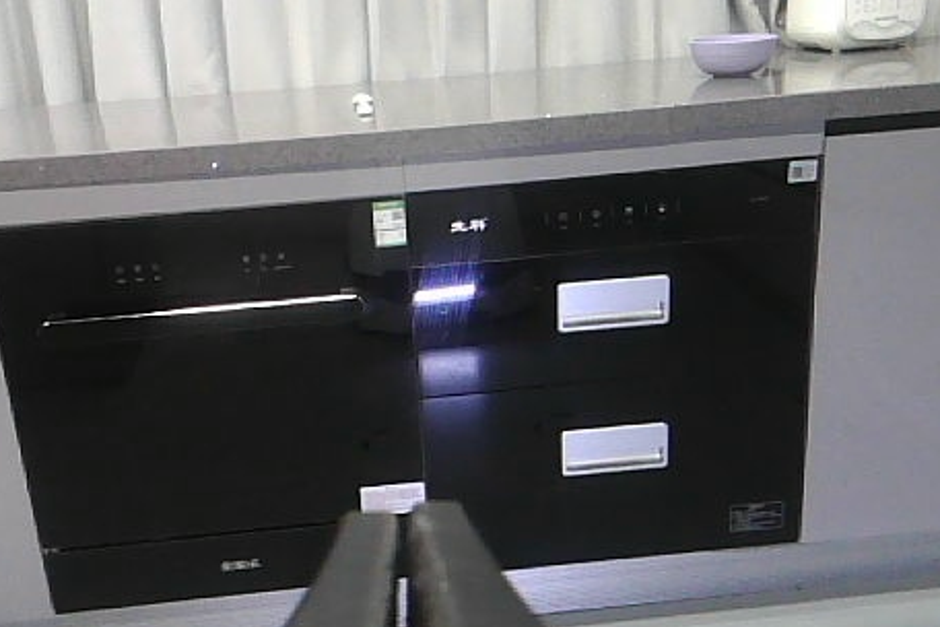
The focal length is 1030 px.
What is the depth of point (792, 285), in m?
1.515
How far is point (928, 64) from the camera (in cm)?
160.8
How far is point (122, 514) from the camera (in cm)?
155.9
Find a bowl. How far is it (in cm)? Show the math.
Location: (718, 52)
Edge pixels: (691, 54), (771, 54)
Span in the image = 771 - 691 = 80 px
Physical span ≈ 11.8 cm
Depth = focal length × physical span / span in the image = 1030 × 11.8 / 80 = 151.9 cm
